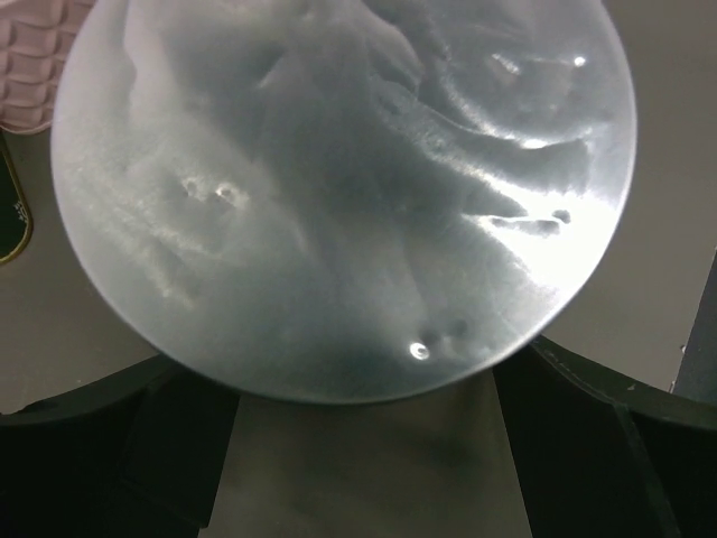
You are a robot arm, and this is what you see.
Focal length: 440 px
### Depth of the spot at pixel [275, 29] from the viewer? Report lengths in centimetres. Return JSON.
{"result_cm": 6.9}

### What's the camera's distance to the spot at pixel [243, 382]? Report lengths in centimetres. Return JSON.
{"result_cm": 6.6}

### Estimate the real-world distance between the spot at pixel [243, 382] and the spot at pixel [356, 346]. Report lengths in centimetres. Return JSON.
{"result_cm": 1.8}

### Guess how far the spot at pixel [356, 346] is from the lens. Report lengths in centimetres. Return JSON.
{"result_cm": 6.7}

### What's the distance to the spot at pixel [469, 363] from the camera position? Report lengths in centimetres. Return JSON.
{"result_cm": 6.9}

